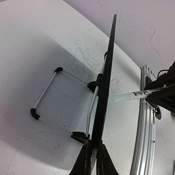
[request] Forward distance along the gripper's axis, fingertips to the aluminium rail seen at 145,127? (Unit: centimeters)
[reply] 25.4 cm
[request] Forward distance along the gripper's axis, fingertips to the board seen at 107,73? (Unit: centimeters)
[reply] 2.9 cm
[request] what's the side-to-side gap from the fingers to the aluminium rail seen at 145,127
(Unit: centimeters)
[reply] right 19.1 cm
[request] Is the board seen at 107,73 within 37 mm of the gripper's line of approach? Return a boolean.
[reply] false
